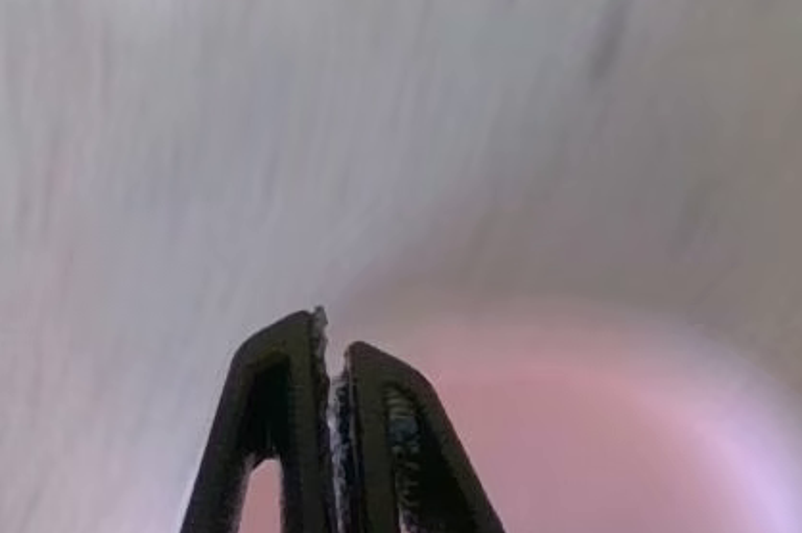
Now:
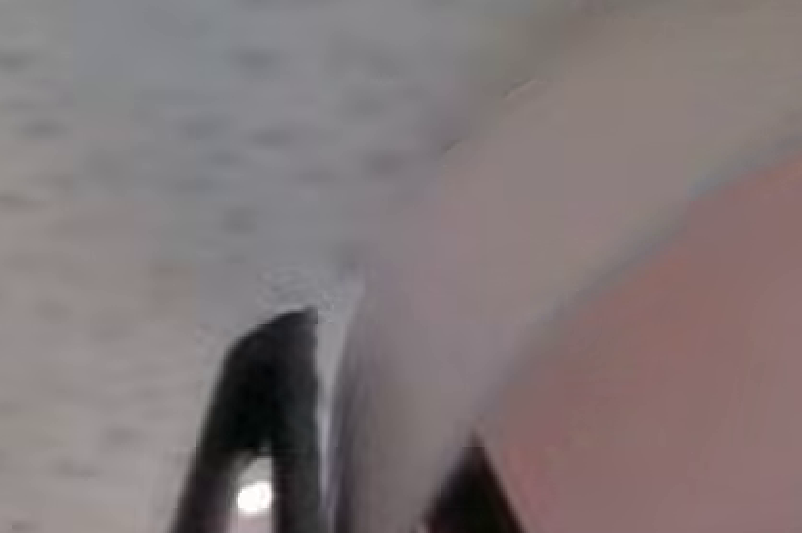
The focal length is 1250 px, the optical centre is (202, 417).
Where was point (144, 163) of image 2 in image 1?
[127, 397]
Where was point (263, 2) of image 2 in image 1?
[197, 325]
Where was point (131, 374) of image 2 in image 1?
[103, 513]
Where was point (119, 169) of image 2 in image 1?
[113, 399]
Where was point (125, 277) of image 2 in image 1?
[108, 456]
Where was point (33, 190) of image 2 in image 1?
[66, 404]
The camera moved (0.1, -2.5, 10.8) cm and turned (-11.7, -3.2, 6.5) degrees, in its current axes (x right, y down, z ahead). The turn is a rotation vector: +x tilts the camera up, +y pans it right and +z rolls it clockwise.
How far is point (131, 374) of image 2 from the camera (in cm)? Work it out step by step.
In image 1: (103, 513)
Lens distortion: small
Without the rotation = (103, 513) rotated by (11.7, 3.2, -6.5) degrees = (170, 264)
Disparity in y = 264 − 374 = -110 px
Pixels from centre = 264 − 417 = -153 px
Depth = (focal length × move down − pixels from centre × move ahead) / disparity = (1250 × (-2.5) − (-153) × 10.8) / (-110) = (-3125 − (-1652.4)) / (-110) = -1472.6 / (-110) = 13.4 cm
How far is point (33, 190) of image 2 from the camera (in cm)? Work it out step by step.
In image 1: (66, 404)
Lens distortion: small
Without the rotation = (66, 404) rotated by (11.7, 3.2, -6.5) degrees = (119, 158)
Disparity in x = 119 − 33 = 86 px
Pixels from centre = 119 − 202 = -83 px
Depth = (focal length × move right − pixels from centre × move ahead) / disparity = (1250 × 0.1 − (-83) × 10.8) / 86 = (125 − (-896.4)) / 86 = 1021.4 / 86 = 11.9 cm
